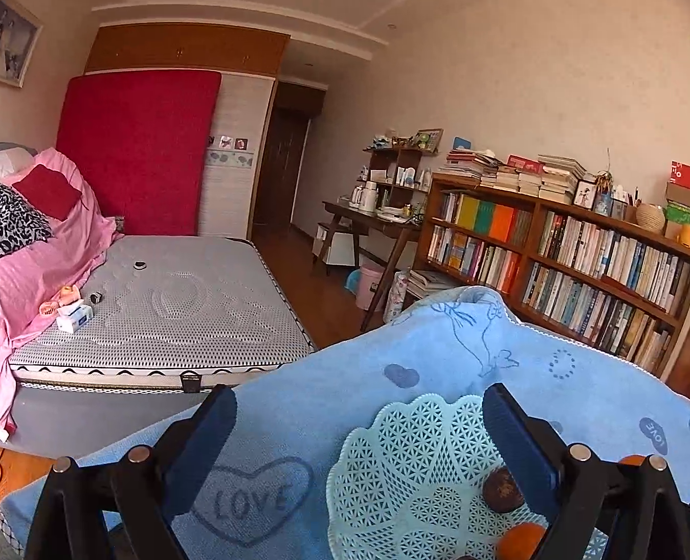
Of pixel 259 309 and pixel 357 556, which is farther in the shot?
pixel 259 309

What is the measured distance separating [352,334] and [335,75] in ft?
13.254

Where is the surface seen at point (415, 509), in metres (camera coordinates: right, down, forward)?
(0.051, 0.170, 0.184)

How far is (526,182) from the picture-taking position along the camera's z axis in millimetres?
1288

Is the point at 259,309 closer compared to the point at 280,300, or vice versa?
the point at 259,309

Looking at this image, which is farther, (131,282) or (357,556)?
(131,282)

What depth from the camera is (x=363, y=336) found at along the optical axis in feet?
1.121

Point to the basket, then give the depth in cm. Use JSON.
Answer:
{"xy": [401, 457], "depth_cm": 21.2}

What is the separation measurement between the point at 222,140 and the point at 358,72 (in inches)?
79.29

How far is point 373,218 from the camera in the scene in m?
2.117

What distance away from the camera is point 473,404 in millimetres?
236

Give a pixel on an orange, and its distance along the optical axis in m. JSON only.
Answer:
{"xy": [521, 546], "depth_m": 0.126}

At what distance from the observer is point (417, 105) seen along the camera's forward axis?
245.9 cm

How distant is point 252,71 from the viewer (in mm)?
2837

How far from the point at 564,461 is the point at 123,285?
61.79 inches

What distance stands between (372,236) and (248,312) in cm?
207.5

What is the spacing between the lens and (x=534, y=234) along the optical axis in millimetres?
1281

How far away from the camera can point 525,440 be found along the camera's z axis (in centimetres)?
7.2

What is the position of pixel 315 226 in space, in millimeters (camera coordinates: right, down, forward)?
(-427, -777, 4479)

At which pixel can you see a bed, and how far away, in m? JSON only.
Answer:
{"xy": [181, 303], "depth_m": 1.165}

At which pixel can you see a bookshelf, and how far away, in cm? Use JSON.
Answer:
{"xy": [565, 252], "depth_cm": 116.3}
